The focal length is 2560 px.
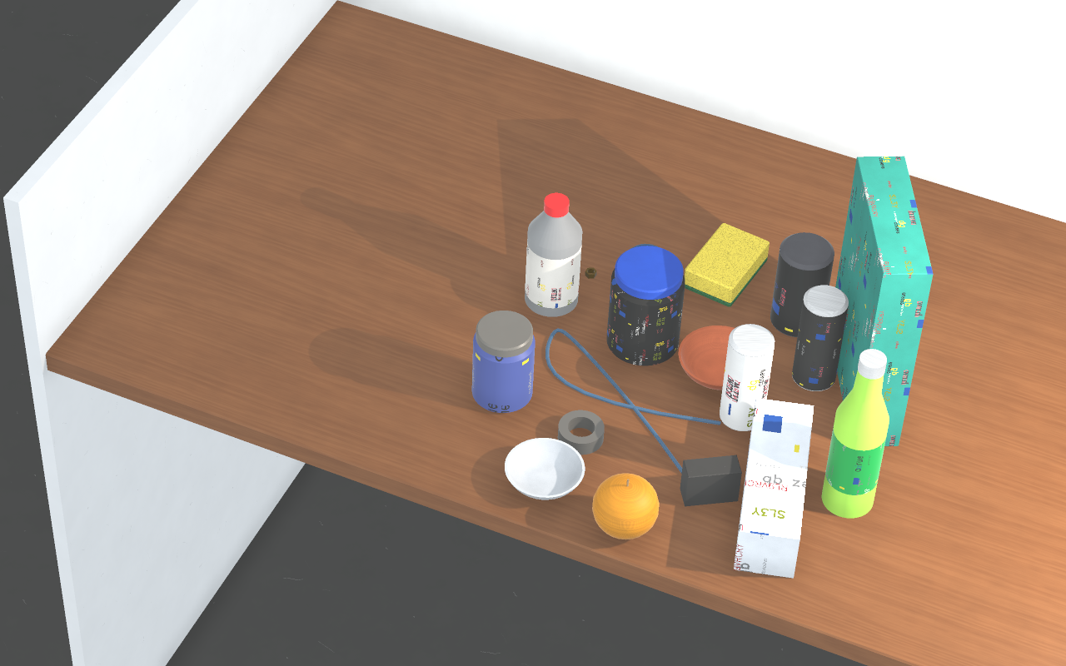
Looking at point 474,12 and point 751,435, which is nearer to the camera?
point 751,435

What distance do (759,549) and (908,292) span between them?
32.9 centimetres

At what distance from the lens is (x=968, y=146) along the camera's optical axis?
331.7 centimetres

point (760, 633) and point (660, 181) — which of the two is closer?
point (660, 181)

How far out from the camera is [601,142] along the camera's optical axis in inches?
133.35

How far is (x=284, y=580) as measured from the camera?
12.783 ft

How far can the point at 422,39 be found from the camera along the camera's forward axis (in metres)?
3.53

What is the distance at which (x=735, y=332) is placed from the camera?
295.2 centimetres

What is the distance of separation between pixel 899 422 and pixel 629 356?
0.34m

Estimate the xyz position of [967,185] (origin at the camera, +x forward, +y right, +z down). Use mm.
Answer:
(3360, 571, -194)

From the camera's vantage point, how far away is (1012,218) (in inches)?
130.29

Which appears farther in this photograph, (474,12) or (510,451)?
(474,12)

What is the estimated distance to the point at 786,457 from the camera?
2906 mm

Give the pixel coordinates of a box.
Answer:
(710, 480)

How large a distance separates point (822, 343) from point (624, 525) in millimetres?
350

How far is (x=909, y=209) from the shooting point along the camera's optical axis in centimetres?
289.2

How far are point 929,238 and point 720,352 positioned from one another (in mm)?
356

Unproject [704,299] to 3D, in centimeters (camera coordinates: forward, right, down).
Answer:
(318.3, 21.3, -4.2)
